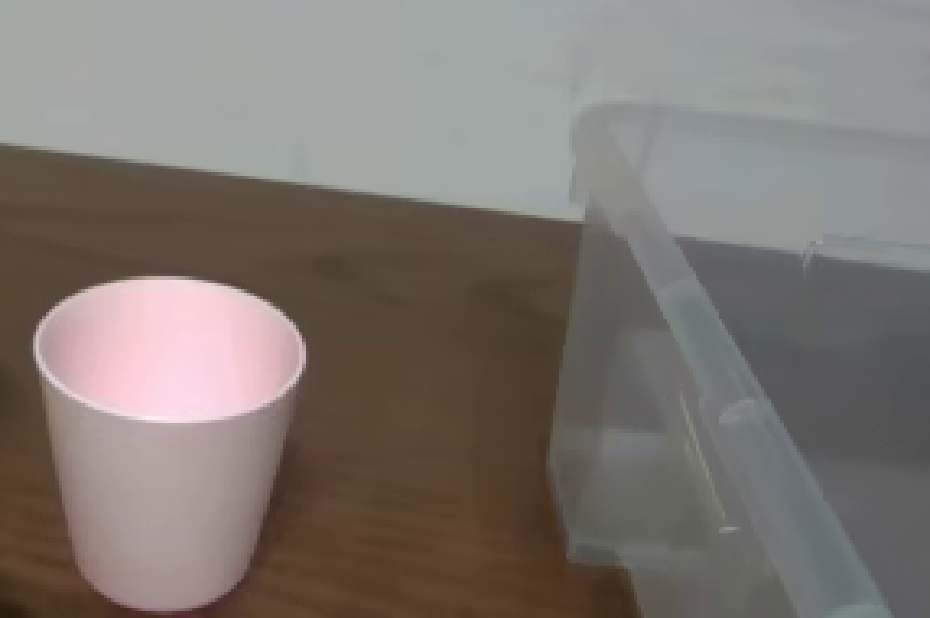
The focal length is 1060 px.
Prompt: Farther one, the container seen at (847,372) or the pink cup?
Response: container

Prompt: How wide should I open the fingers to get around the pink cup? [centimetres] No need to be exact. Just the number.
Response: 7

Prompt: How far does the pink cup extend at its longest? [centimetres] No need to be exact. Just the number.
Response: 10

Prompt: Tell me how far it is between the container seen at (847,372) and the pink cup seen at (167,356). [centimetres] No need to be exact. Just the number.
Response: 26

